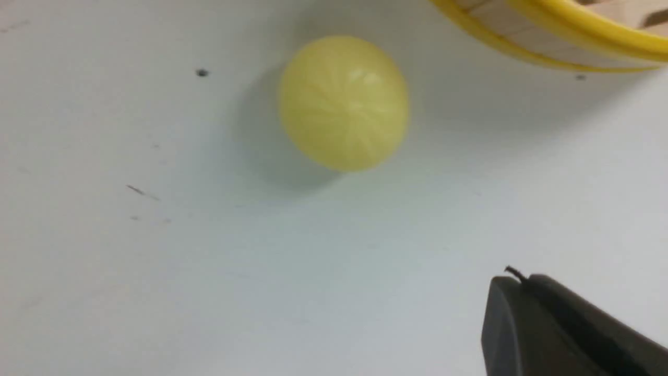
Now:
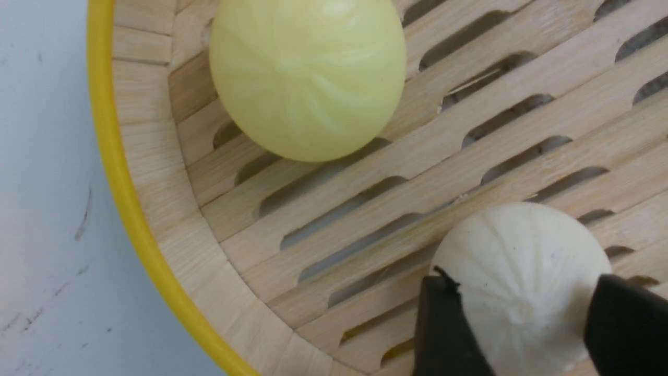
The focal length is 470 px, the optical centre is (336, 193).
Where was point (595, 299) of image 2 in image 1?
on the gripper
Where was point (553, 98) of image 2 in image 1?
out of view
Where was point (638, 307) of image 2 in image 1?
on the gripper
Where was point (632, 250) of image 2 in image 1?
out of view
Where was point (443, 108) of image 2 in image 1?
out of view
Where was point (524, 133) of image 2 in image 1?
out of view
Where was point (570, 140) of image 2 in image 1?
out of view
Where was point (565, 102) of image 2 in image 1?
out of view
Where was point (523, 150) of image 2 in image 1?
out of view
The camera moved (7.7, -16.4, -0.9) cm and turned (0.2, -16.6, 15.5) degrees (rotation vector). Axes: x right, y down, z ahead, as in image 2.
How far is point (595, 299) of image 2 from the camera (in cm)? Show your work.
Match in image 1: it moves with the camera, so can't triangulate
Depth ≈ 10.9 cm
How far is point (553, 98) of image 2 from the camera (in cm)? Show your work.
Match in image 1: out of view, so can't triangulate
Depth ≈ 14.7 cm
